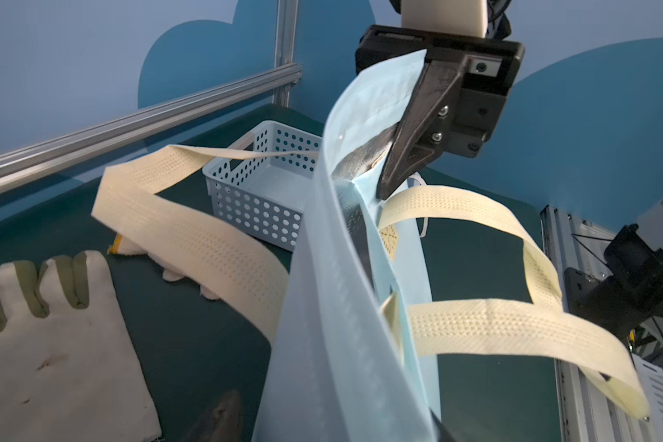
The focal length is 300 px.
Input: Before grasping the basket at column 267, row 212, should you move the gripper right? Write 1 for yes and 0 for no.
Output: 0
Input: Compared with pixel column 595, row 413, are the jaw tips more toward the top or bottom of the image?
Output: top
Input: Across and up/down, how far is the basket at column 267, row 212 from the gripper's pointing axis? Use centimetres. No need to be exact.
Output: 7 centimetres to the left, then 8 centimetres down
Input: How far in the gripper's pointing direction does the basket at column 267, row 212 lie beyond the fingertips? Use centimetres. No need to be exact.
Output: 30 centimetres
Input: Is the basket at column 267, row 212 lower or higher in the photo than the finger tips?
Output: higher
